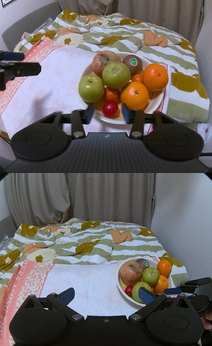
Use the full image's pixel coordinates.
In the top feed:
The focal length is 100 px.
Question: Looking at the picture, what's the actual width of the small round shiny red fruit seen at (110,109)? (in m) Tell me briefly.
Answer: Around 0.027 m, I'd say.

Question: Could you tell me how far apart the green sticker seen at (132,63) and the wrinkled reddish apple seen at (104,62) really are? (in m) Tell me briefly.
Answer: Close to 0.069 m.

